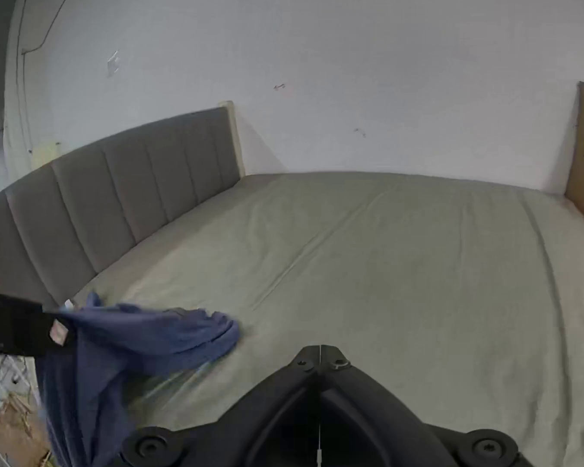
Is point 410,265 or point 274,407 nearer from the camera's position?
point 274,407

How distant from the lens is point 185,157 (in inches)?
33.87

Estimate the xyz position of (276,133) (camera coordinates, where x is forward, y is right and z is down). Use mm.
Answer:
(1058, -77, -452)

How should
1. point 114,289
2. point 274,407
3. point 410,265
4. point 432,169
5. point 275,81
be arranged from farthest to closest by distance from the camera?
1. point 275,81
2. point 432,169
3. point 114,289
4. point 410,265
5. point 274,407

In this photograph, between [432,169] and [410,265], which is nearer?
[410,265]

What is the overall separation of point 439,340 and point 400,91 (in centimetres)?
85.2

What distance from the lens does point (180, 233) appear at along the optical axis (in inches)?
28.32

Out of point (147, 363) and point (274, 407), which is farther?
point (147, 363)

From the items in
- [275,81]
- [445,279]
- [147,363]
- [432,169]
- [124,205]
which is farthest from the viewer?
[275,81]

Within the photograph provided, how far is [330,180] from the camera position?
0.90 meters

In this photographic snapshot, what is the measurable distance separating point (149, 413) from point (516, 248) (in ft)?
2.39

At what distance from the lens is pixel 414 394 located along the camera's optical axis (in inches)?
8.39

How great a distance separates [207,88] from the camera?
108.3 centimetres

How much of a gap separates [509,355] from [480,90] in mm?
874

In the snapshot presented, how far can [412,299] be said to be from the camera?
340mm

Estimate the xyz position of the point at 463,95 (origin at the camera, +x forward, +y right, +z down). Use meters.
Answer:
(0.642, 0.592, -0.511)

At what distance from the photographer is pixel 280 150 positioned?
1.09 metres

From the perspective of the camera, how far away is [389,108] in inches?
31.51

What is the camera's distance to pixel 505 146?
0.64 meters

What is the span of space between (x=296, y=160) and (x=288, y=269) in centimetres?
73.7

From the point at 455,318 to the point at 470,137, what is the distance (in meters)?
0.77

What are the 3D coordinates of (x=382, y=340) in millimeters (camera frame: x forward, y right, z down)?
(290, 119, 143)

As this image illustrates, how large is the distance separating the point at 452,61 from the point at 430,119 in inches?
9.72
